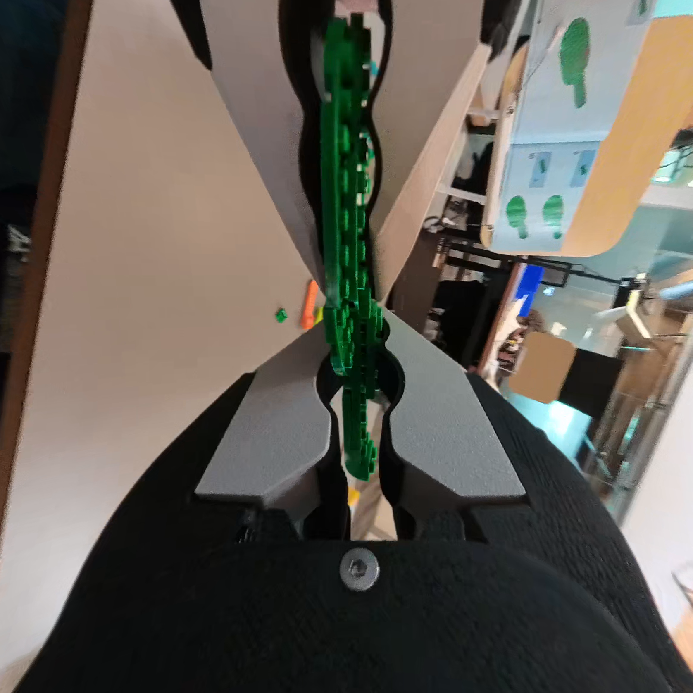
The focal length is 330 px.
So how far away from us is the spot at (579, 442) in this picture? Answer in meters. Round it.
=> It's 3.51 meters away.
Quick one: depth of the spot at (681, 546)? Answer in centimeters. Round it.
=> Looks like 303 centimeters.
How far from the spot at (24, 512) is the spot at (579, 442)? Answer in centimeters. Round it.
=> ~437 centimeters
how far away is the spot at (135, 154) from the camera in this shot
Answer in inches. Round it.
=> It's 10 inches away.
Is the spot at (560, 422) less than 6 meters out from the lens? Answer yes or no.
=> yes
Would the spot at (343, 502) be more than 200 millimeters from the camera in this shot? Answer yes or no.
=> no
